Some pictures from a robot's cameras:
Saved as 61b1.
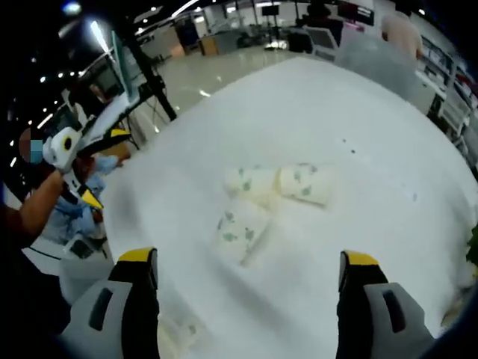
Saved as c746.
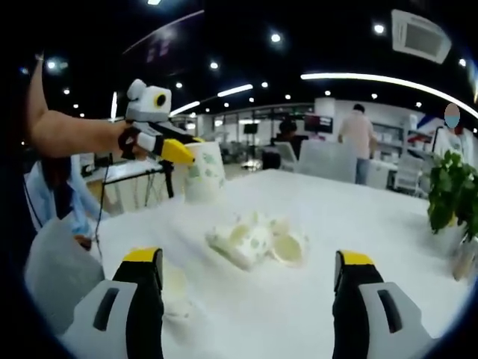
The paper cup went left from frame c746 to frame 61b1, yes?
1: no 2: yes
1
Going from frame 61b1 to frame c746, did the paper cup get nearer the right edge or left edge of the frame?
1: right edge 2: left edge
2
